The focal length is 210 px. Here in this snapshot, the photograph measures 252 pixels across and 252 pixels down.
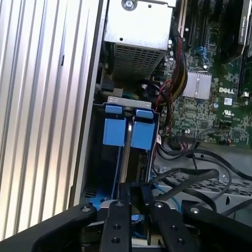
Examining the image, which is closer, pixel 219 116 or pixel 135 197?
pixel 135 197

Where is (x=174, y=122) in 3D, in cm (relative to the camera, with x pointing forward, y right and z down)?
(34.9, 8.1, -0.6)

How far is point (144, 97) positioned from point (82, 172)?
0.509 feet

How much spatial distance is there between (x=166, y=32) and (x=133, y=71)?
8.4 centimetres

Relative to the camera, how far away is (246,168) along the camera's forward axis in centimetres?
37.1

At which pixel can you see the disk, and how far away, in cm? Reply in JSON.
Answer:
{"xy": [128, 150], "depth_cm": 21.2}

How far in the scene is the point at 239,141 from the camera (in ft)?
1.186

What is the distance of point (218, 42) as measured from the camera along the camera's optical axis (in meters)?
0.357

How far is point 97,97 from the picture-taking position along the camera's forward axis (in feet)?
0.732

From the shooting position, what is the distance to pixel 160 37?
0.202m

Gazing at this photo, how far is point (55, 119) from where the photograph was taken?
35.2 cm

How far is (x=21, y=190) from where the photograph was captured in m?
0.340

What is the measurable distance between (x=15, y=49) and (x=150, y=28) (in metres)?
0.260

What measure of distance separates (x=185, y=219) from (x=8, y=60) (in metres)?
0.372

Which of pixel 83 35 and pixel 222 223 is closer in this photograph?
pixel 222 223

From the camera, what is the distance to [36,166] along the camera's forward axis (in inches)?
13.56

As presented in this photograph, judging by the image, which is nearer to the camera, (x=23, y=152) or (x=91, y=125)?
(x=91, y=125)

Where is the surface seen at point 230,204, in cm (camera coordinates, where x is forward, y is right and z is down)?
(27.0, 13.5, 10.1)
